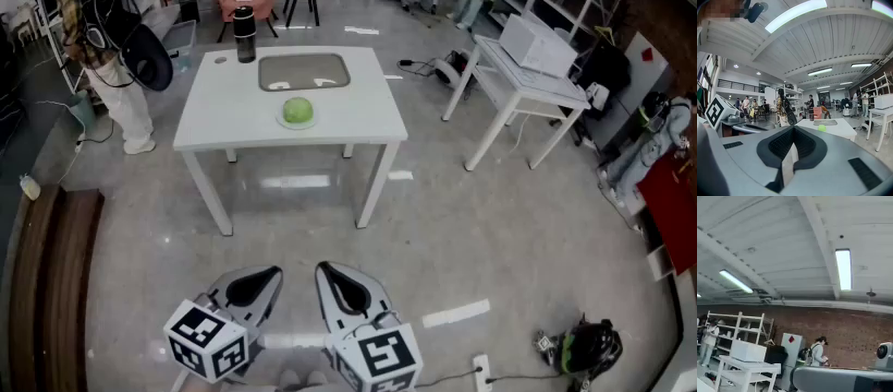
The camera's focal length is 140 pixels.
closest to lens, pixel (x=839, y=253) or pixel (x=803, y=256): pixel (x=839, y=253)
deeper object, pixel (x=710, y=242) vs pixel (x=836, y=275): pixel (x=836, y=275)
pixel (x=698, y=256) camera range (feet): 10.1
